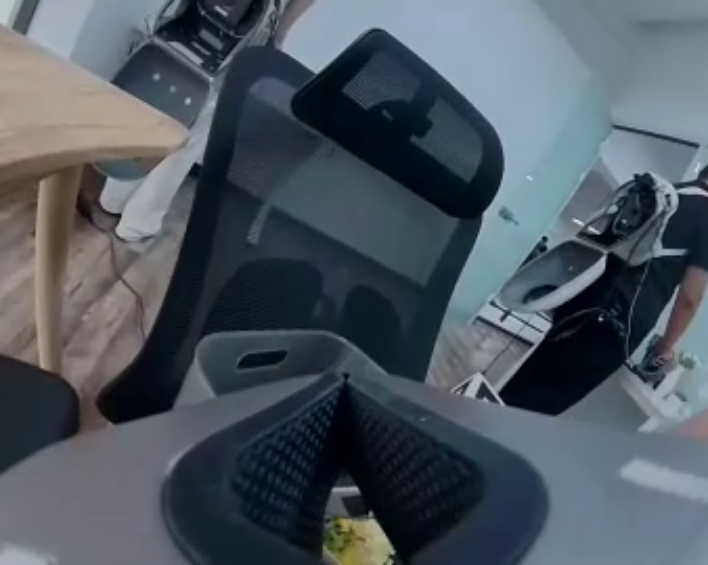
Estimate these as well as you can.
**depth from camera for the spot at pixel (x=319, y=19)
In cm, please.**
153.0

**Camera distance of the spot at pixel (x=294, y=229) in cm?**
41.1

**Does the spot at pixel (x=336, y=340) sit beyond the 30 cm mark from the camera? Return a boolean.**
True

**Could you estimate how much farther the spot at pixel (x=440, y=216) is from the camera than the spot at pixel (x=290, y=239) in cm?**
12.1

**Along the viewing direction, how far away is the spot at pixel (x=443, y=181) in cm?**
48.1

**I'd like the distance from the camera to the spot at pixel (x=80, y=204). In cm, please.**
106.4

